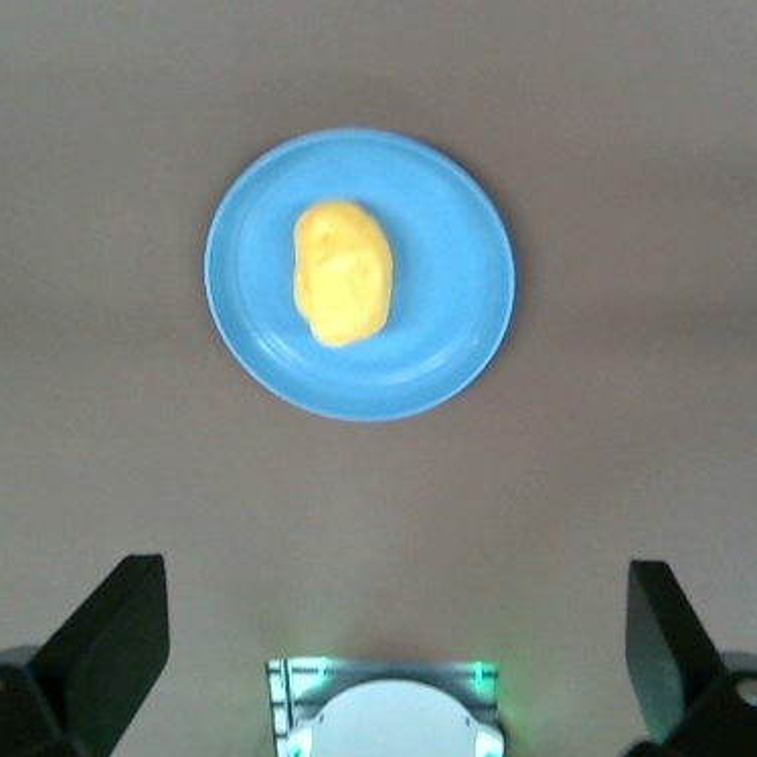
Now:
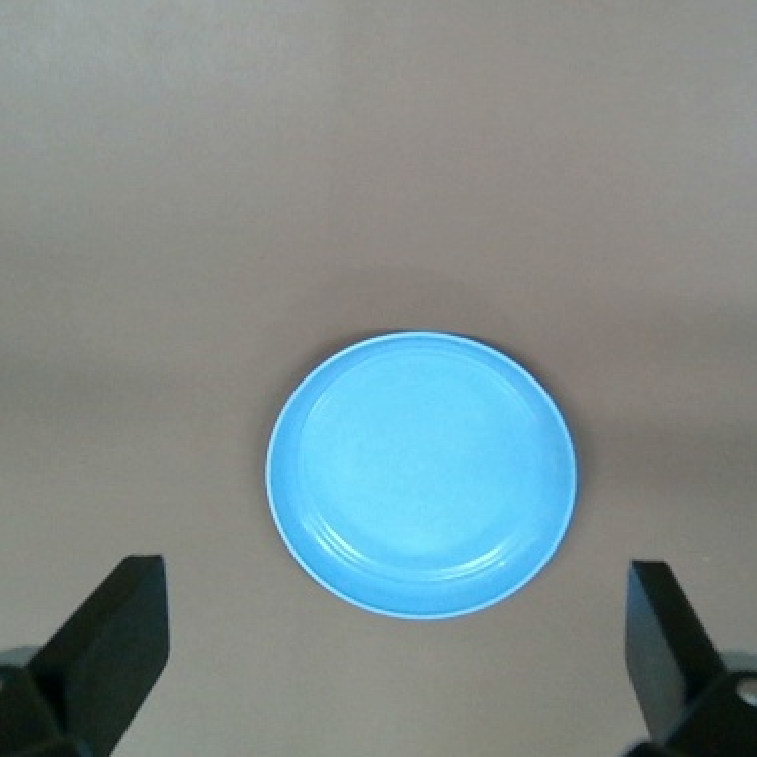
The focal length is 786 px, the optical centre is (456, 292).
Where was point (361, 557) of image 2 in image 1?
[315, 368]
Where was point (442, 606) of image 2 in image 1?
[399, 407]
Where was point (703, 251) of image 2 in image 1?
[633, 19]
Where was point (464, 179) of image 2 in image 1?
out of view
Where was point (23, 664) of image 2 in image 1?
on the gripper
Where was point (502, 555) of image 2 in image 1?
[453, 354]
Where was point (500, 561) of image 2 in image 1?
[452, 360]
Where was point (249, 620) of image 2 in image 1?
[220, 437]
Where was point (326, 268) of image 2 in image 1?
[239, 75]
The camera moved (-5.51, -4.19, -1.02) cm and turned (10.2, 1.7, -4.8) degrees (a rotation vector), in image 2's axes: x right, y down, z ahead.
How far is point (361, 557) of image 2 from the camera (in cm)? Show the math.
In image 1: (315, 368)
Lens distortion: small
With the camera's turn undone = (315, 368) rotated by (-10.2, -1.7, 4.8) degrees = (274, 500)
Parallax in x = 274 - 361 = -87 px
Pixels from centre = 274 - 456 = -182 px
Depth = (focal length · move right - pixels from centre · move ahead) / parallax = (786 · (-5.51) - (-182) · (-1.02)) / (-87) = (-4330.86 - 185.64) / (-87) = -4516.5 / (-87) = 51.9 cm
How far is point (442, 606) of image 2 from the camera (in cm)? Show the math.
In image 1: (399, 407)
Lens distortion: small
With the camera's turn undone = (399, 407) rotated by (-10.2, -1.7, 4.8) degrees = (357, 549)
Parallax in x = 357 - 442 = -85 px
Pixels from centre = 357 - 456 = -99 px
Depth = (focal length · move right - pixels from centre · move ahead) / parallax = (786 · (-5.51) - (-99) · (-1.02)) / (-85) = (-4330.86 - 100.98) / (-85) = -4431.84 / (-85) = 52.1 cm
